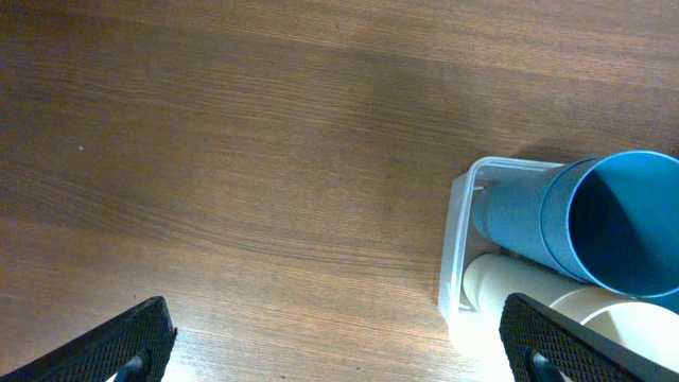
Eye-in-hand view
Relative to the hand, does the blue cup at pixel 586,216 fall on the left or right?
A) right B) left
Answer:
A
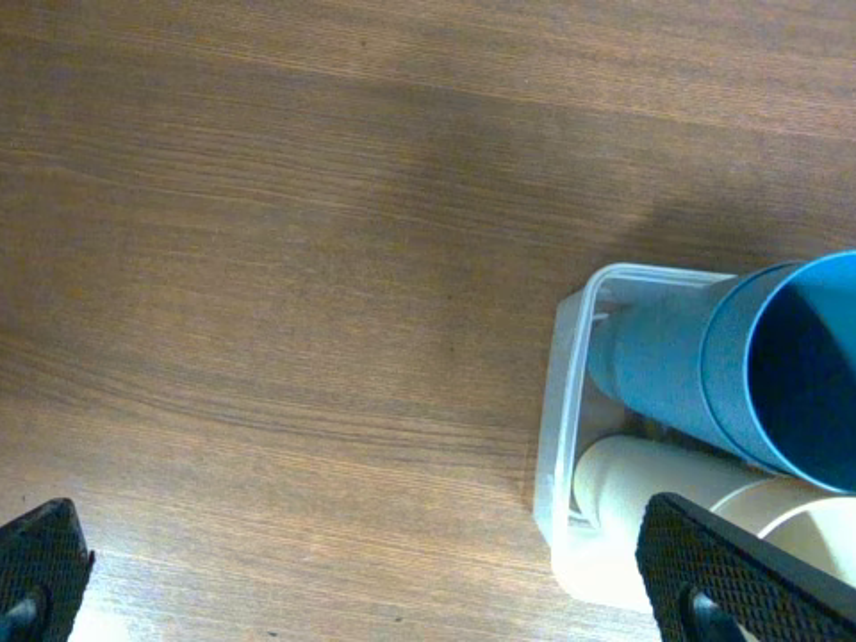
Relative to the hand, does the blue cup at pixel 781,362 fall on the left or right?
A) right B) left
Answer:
A
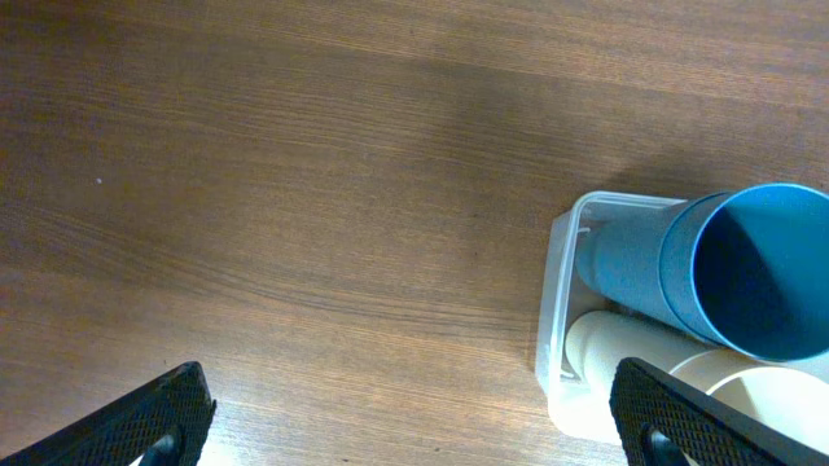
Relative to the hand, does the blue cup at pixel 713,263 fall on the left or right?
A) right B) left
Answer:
A
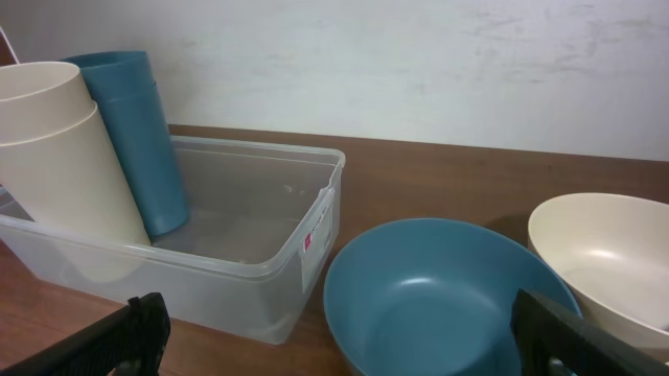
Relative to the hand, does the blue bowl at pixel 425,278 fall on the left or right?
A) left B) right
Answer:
B
